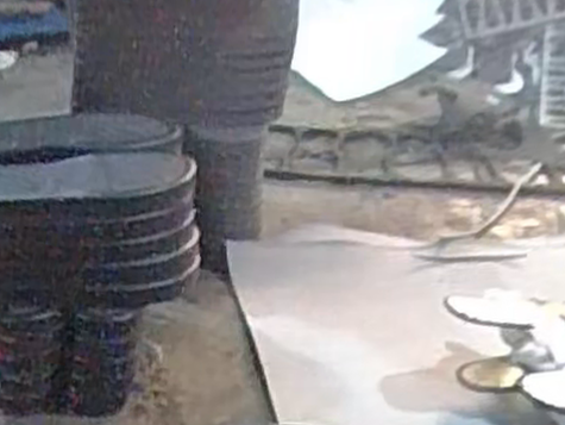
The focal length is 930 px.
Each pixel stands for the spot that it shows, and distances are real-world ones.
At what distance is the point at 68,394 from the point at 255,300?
10.66 inches

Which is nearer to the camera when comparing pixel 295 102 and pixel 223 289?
pixel 223 289

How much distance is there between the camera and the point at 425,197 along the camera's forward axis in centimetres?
135.3

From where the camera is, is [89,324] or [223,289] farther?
[223,289]

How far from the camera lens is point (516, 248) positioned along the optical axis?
1.19 m

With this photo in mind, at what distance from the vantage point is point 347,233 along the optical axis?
3.813 feet

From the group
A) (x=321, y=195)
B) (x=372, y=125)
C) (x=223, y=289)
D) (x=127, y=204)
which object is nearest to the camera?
(x=127, y=204)

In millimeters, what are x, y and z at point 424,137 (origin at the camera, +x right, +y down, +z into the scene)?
(237, -125, 1599)

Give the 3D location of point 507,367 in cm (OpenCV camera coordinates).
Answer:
(21.5, 14.8, 90.1)

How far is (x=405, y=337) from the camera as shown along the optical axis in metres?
1.01

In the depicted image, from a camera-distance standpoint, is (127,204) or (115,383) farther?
(115,383)

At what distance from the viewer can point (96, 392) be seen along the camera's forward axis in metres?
0.87

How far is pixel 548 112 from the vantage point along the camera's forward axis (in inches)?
63.01

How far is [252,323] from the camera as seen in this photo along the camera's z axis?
3.410 feet

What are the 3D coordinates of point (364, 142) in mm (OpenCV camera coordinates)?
(135, -115, 1560)

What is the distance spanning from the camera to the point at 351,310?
1056 mm

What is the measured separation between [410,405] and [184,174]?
1.034 ft

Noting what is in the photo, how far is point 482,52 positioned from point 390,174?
0.56m

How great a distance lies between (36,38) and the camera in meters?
1.93

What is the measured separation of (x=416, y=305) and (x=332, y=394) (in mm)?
181

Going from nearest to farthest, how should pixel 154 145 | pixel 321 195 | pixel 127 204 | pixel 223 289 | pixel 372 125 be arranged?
pixel 127 204 < pixel 154 145 < pixel 223 289 < pixel 321 195 < pixel 372 125

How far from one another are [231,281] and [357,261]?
0.15 m

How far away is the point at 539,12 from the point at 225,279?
981 mm
